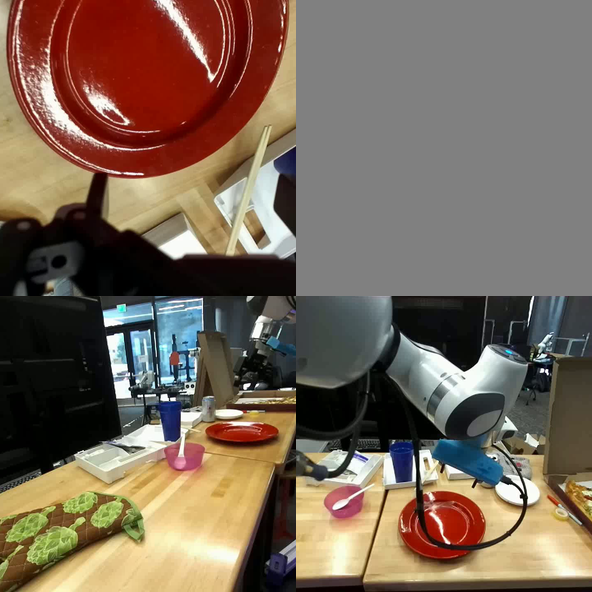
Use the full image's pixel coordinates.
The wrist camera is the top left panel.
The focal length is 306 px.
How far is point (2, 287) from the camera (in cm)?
7.9
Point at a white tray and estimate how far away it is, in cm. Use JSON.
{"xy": [291, 146], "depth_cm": 38.2}
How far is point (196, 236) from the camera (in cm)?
46.1
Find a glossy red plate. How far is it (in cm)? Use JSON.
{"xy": [144, 62], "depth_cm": 29.6}
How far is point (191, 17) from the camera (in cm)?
28.4
